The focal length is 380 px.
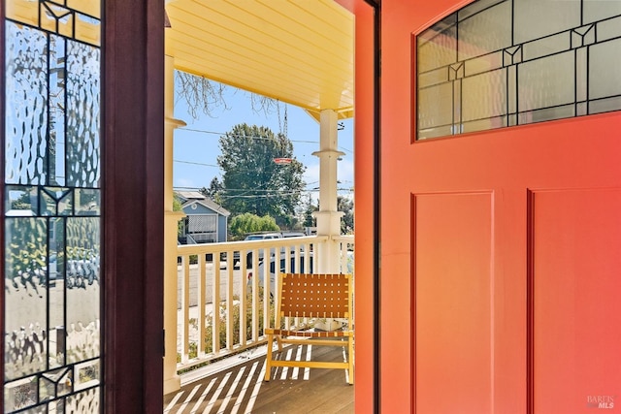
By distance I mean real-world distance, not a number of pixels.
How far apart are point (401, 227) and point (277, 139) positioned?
3441mm

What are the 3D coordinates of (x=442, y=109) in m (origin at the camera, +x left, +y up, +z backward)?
(-0.44, 0.32, -1.26)

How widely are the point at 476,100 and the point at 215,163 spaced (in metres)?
3.31

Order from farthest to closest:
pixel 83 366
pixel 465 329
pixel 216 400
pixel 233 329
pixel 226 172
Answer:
pixel 226 172 → pixel 233 329 → pixel 216 400 → pixel 465 329 → pixel 83 366

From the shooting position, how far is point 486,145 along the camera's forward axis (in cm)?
109

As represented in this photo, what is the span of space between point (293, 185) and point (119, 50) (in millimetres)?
3908

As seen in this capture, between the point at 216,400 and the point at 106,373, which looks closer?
the point at 106,373

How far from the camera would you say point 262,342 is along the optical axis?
354 cm

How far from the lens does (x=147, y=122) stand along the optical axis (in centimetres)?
86

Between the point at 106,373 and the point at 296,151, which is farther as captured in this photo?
the point at 296,151

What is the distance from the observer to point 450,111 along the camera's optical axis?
1.24m

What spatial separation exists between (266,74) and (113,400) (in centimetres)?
258

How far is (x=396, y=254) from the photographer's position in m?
1.33

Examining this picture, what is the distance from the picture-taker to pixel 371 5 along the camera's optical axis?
1495mm

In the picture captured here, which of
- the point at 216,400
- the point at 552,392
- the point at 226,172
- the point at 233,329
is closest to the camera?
the point at 552,392

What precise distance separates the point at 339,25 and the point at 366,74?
34.3 inches

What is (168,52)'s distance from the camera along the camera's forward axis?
2.46 metres

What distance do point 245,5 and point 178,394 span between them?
245 centimetres

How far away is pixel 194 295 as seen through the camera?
169 inches

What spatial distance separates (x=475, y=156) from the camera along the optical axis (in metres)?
1.11

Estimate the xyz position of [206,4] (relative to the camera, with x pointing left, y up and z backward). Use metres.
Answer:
(0.54, 1.05, -1.96)

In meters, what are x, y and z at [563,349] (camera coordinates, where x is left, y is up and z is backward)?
(-0.63, -0.36, -0.95)

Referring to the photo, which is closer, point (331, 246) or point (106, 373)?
point (106, 373)
